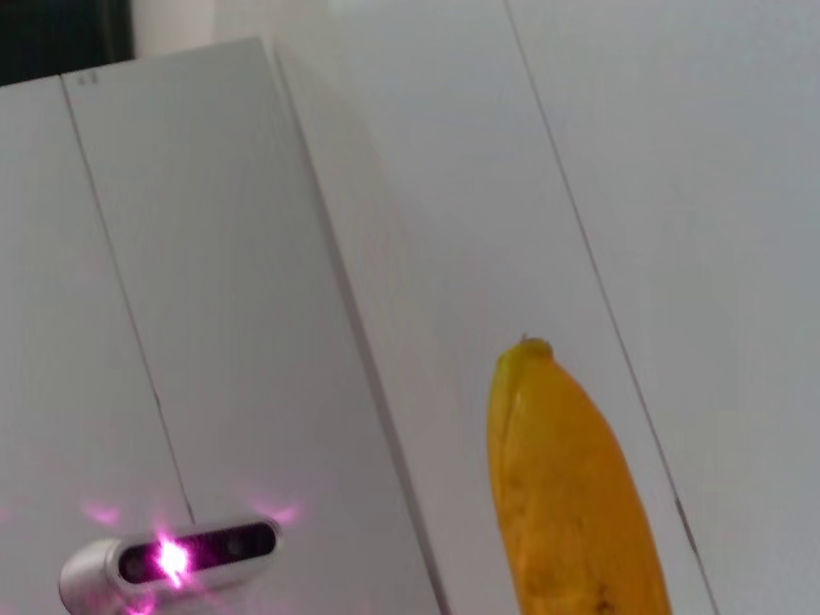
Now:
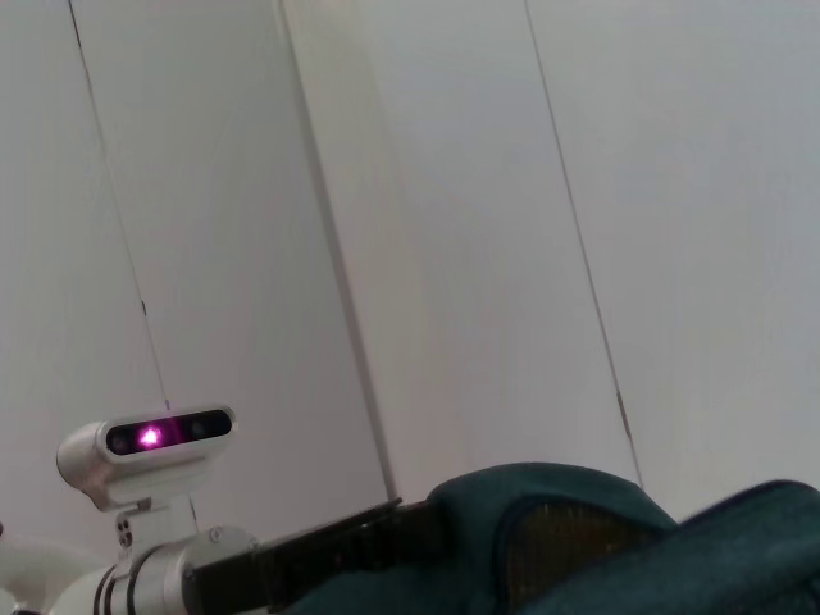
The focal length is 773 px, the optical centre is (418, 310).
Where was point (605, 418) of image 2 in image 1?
[664, 528]
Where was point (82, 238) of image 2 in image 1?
[91, 337]
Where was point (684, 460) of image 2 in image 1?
[767, 586]
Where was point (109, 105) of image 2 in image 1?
[112, 197]
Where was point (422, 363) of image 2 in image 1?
[455, 448]
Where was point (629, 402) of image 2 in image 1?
[692, 511]
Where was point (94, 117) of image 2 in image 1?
[97, 210]
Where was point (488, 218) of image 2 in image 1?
[507, 293]
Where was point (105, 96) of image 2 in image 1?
[108, 188]
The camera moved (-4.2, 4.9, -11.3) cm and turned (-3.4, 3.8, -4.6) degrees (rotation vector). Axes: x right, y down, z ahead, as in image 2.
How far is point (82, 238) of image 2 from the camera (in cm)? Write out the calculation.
In image 1: (91, 337)
Lens distortion: small
With the camera's turn undone = (91, 337) rotated by (3.4, -3.8, 4.6) degrees = (29, 262)
Disparity in x = 29 - 82 = -53 px
Pixels from centre = 29 - 418 = -389 px
Depth = (focal length * move right - pixels from centre * move ahead) / disparity = (773 * (-4.2) - (-389) * (-11.3)) / (-53) = (-3246.6 - 4395.7) / (-53) = -7642.3 / (-53) = 144.2 cm
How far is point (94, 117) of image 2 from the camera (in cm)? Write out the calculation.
In image 1: (97, 210)
Lens distortion: small
With the camera's turn undone = (97, 210) rotated by (3.4, -3.8, 4.6) degrees = (43, 130)
Disparity in x = 43 - 94 = -51 px
Pixels from centre = 43 - 418 = -375 px
Depth = (focal length * move right - pixels from centre * move ahead) / disparity = (773 * (-4.2) - (-375) * (-11.3)) / (-51) = (-3246.6 - 4237.5) / (-51) = -7484.1 / (-51) = 146.7 cm
